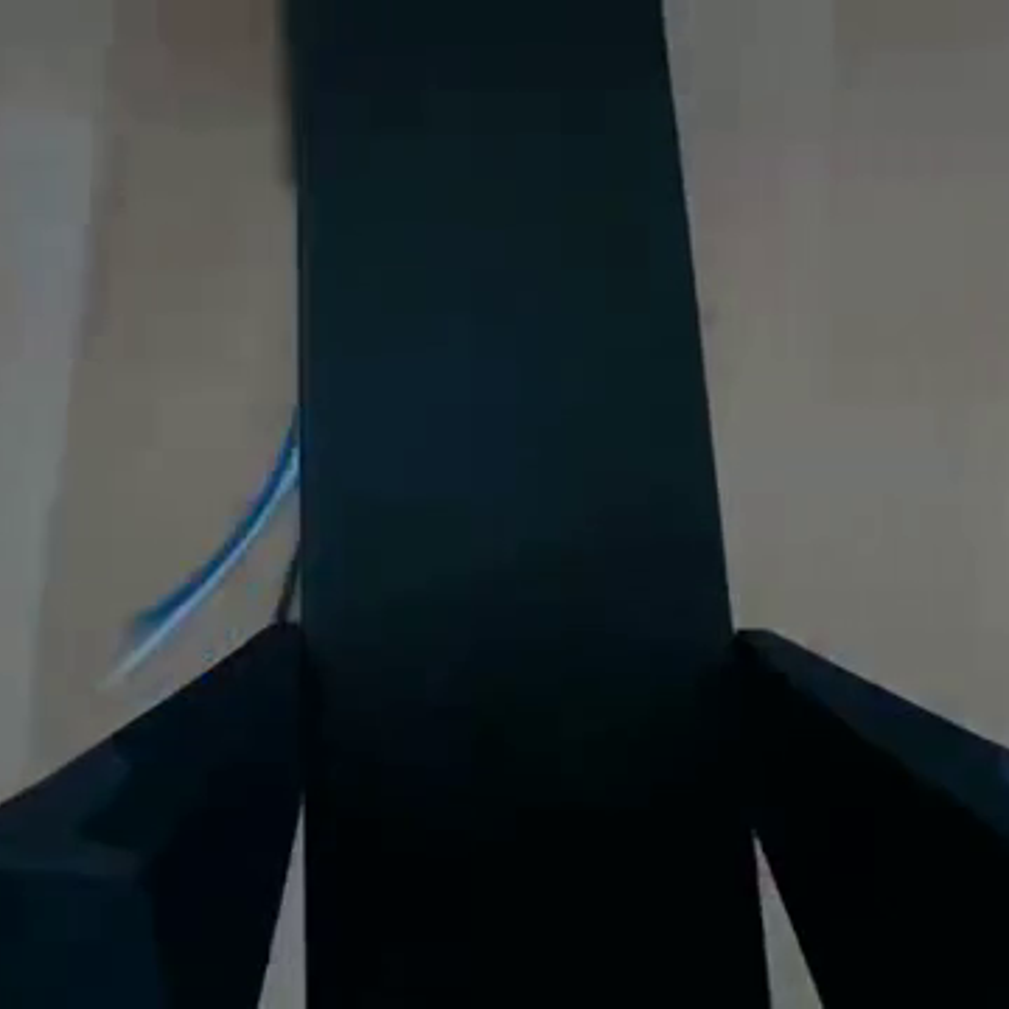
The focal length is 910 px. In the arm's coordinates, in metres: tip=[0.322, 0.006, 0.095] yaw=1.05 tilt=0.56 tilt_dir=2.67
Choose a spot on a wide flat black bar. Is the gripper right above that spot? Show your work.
Wide flat black bar: pixel (494, 421)
Going straight down, the gripper lands at: (513, 662)
Gap right in the image ≈ -0.003 m
Gap up in the image ≈ 0.026 m
Image right, in the arm's axes = (cos(yaw), sin(yaw)) = (cos(1.05), sin(1.05)) = (0.498, 0.867)
Image up, in the arm's axes = (-sin(yaw), cos(yaw)) = (-0.867, 0.498)
Move = gap right × image right + gap up × image up = -0.003 × (0.498, 0.867) + 0.026 × (-0.867, 0.498) = (-0.024, 0.010) m
Goal = tip + move = (0.322, 0.006) + (-0.024, 0.010) = (0.298, 0.016) m
Distance to move = √((-0.024)² + 0.010²) = 0.026 m
Lined up (within 0.02 m)? 0.026 ≥ 0.02, so no
